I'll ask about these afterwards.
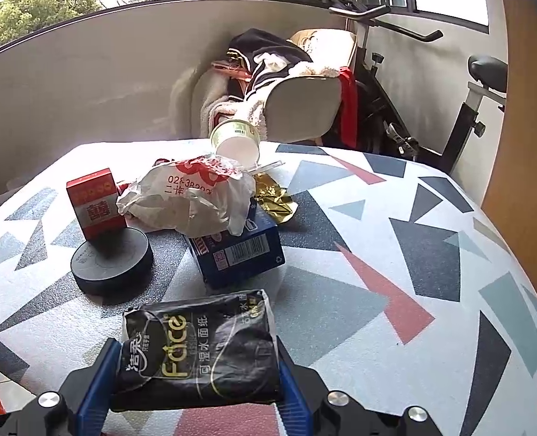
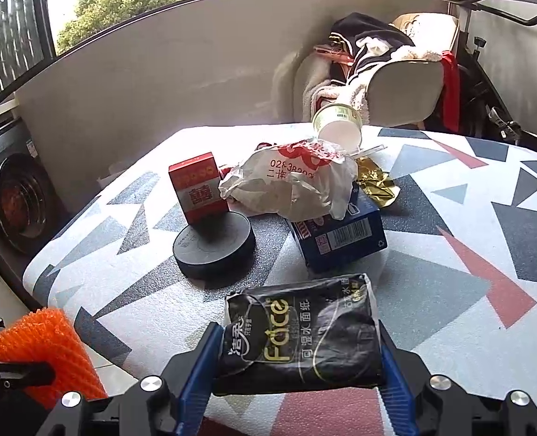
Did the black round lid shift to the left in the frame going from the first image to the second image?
No

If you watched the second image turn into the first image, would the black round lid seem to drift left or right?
Left

